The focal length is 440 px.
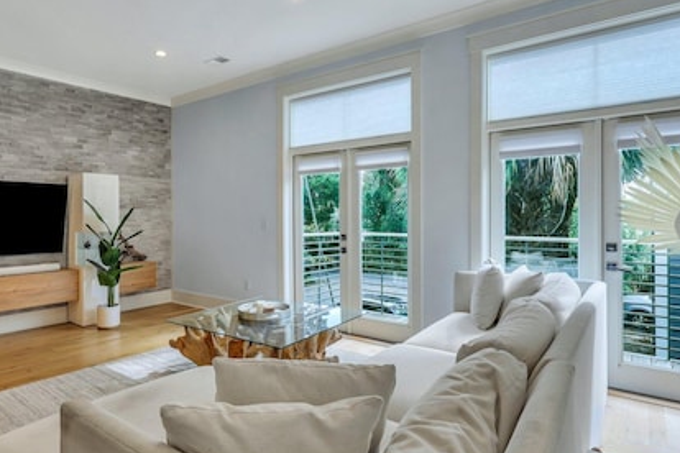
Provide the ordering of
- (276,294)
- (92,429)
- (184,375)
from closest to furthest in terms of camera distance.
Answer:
(92,429) < (184,375) < (276,294)

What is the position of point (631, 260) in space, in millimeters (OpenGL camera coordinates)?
(1995, -229, -3411)

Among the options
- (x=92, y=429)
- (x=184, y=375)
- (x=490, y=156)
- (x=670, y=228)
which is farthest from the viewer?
(x=490, y=156)

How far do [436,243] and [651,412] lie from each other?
69.1 inches

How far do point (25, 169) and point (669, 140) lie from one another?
573cm

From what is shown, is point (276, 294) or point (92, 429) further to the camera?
point (276, 294)

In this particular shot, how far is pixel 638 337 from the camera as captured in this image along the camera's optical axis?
340 cm

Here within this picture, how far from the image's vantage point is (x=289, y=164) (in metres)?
4.95

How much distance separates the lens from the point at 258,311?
316 cm

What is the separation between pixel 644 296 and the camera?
3378 mm

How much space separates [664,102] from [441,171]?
1.50 metres

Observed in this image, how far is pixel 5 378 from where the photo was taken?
3056 millimetres

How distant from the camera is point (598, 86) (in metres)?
3.45

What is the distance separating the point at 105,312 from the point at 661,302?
4.91 meters

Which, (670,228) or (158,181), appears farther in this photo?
(158,181)

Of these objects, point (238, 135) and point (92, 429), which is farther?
point (238, 135)

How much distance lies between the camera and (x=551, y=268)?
367 cm

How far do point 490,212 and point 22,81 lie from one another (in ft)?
16.2

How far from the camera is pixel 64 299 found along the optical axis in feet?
14.6

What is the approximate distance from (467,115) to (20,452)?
12.1ft

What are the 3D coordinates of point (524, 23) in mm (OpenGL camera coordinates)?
(1384, 1573, -3586)

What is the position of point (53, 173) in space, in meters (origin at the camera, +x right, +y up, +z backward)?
(-3.33, 0.62, -4.58)

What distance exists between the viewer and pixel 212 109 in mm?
5501
